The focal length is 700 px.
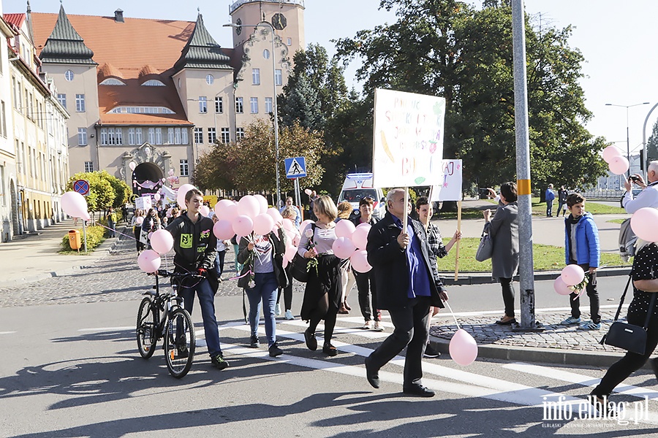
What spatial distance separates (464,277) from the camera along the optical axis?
15.2 metres

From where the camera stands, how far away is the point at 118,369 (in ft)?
26.2

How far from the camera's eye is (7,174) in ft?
124

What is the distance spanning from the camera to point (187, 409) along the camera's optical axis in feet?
20.4

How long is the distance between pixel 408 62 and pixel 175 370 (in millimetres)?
41805

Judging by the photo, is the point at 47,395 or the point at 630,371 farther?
the point at 47,395

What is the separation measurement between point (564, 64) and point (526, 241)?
130ft

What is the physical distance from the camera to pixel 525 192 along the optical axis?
28.8 feet

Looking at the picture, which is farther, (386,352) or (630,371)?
(386,352)

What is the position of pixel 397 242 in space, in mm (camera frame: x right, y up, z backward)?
(595, -207, -6129)

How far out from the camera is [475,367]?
24.5 ft

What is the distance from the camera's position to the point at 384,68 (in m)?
49.1

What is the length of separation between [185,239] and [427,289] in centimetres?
292

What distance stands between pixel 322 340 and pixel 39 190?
4604 cm

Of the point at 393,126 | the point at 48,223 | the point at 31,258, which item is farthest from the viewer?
the point at 48,223

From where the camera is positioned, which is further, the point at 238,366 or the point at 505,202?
the point at 505,202

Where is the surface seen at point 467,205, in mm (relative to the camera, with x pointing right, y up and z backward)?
(12528, 1223, -63688)

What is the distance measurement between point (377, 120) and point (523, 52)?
3646 mm

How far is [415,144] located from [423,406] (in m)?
2.38

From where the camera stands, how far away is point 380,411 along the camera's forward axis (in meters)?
5.99

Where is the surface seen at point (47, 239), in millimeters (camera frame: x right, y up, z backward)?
(-15444, -1102, -38594)

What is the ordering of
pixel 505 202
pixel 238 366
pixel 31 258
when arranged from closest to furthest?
pixel 238 366 < pixel 505 202 < pixel 31 258

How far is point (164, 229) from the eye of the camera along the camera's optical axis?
8.19 meters
